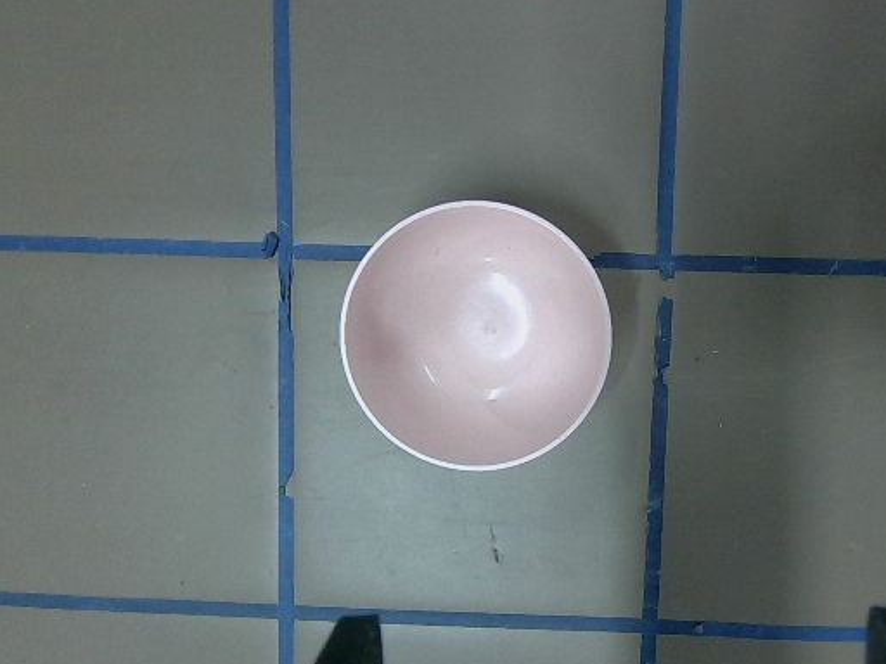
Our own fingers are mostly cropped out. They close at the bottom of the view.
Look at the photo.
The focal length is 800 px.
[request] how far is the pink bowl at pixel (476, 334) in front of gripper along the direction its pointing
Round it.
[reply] About 35 cm along the axis.
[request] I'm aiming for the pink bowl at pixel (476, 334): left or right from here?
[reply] That's left.
